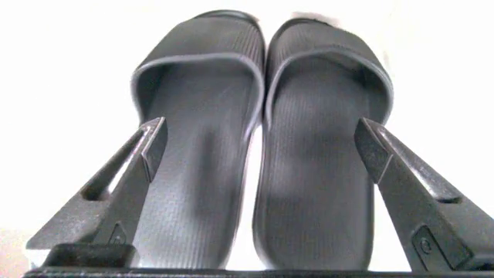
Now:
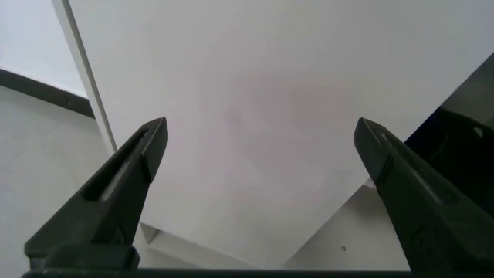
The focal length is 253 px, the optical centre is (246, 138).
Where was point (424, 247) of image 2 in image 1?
on the gripper
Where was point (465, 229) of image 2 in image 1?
on the gripper
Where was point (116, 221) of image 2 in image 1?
on the gripper
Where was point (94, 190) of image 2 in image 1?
on the gripper
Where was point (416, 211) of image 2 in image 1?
on the gripper
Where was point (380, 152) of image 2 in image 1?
on the gripper
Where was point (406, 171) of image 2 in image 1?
on the gripper
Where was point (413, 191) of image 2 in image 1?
on the gripper
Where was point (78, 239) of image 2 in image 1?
on the gripper
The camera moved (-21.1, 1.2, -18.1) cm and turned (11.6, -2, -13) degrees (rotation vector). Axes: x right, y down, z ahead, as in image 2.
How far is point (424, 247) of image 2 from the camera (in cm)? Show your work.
In image 1: it moves with the camera, so can't triangulate
Depth ≈ 7.7 cm
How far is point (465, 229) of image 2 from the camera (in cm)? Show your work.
In image 1: it moves with the camera, so can't triangulate
Depth ≈ 6.7 cm
